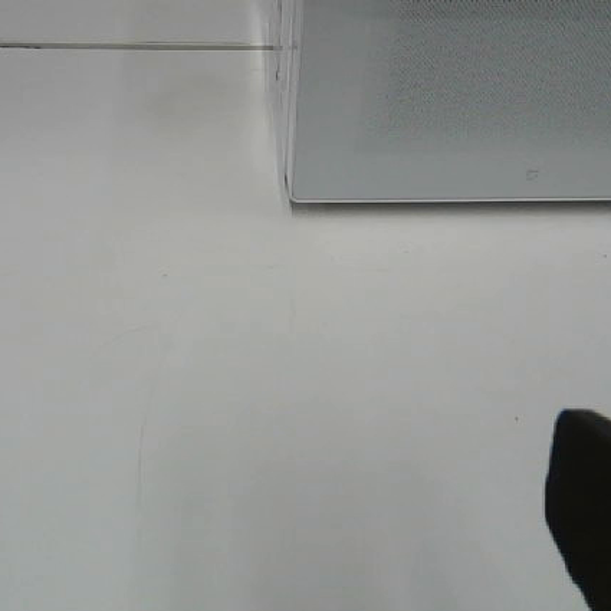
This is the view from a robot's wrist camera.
How far ahead of your fingertips is the microwave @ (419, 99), counting only the way the gripper faces? (in cm) Roughly is fine.
=> 39 centimeters
How should I move — left/right, up/down — so the gripper aims at the microwave? (in cm) Roughly is fine.
=> right 10 centimeters; up 4 centimeters
